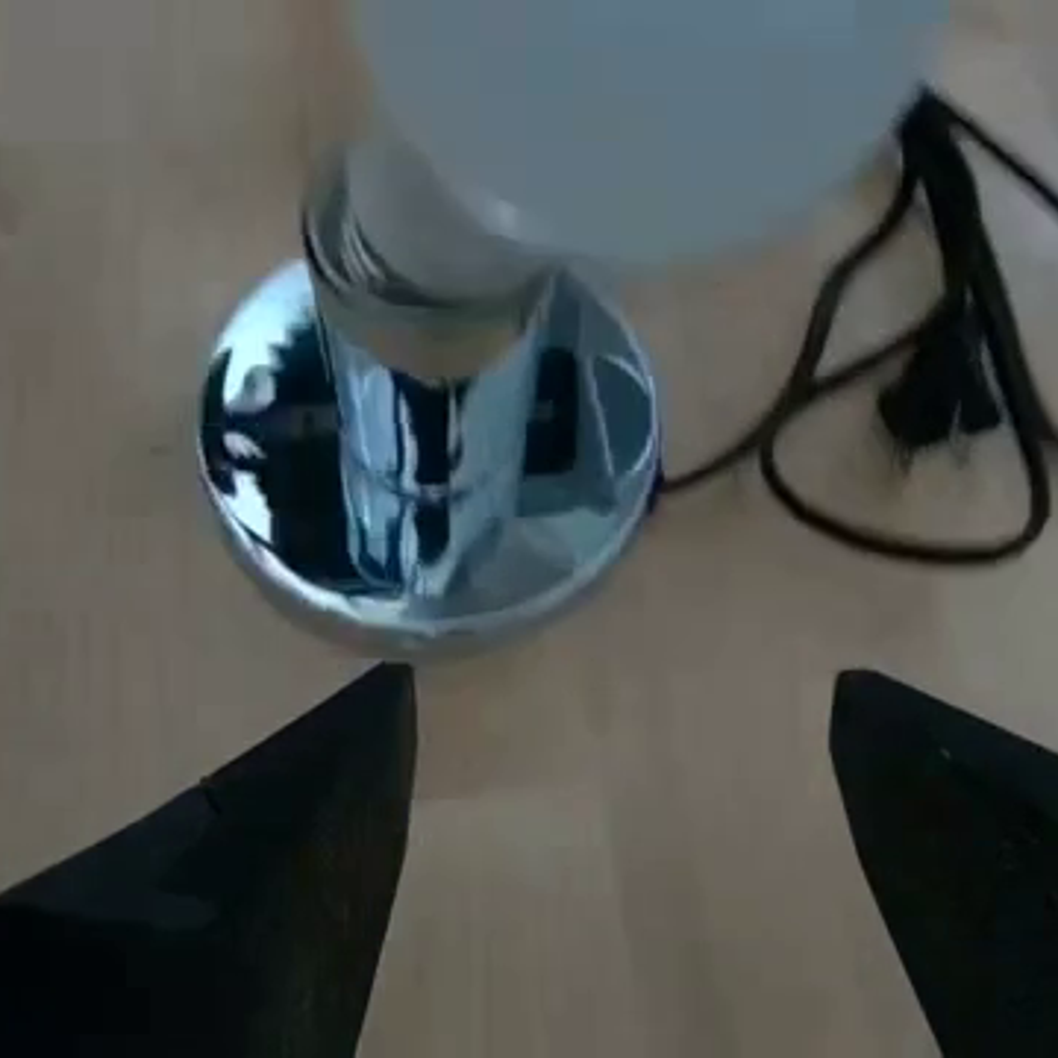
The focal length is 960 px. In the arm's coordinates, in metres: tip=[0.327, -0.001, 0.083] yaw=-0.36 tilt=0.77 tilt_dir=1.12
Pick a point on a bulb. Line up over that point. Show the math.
Bulb: at (633, 130)
Where the gripper would land: (538, 806)
Gap right in the image: about -0.005 m (as if seen from straight overhead; perspective puts the point's pixel right of the landing spot)
Gap up in the image: about 0.046 m
Image right, in the arm's axes = (cos(yaw), sin(yaw)) = (cos(-0.36), sin(-0.36)) = (0.936, -0.352)
Image up, in the arm's axes = (-sin(yaw), cos(yaw)) = (0.352, 0.936)
Move = gap right * image right + gap up * image up = -0.005 * (0.936, -0.352) + 0.046 * (0.352, 0.936) = (0.012, 0.045) m
Goal = tip + move = (0.327, -0.001) + (0.012, 0.045) = (0.339, 0.044) m
Length of the move = sqrt(0.012^2 + 0.045^2) = 0.047 m
Lined up before moving (within 0.02 m)? 0.047 >= 0.02, so no
